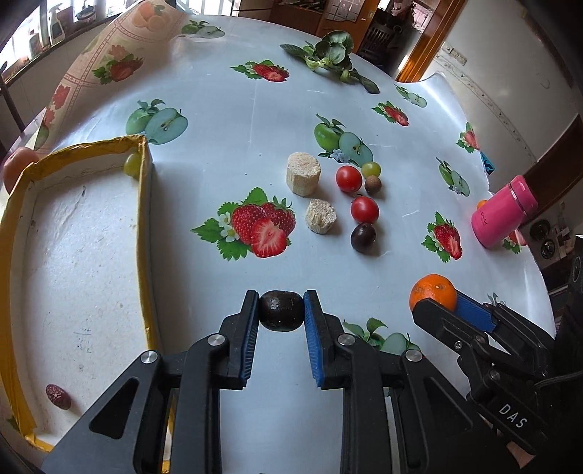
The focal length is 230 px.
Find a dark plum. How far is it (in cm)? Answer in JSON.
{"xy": [363, 237], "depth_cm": 20.2}
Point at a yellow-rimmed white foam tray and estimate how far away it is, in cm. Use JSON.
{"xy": [144, 233], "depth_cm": 15.4}
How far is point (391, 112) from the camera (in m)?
0.349
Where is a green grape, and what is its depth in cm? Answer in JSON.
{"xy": [132, 164], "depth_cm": 18.2}
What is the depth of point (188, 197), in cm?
20.3
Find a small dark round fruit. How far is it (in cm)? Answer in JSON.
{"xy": [281, 311], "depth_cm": 11.0}
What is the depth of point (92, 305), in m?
0.136
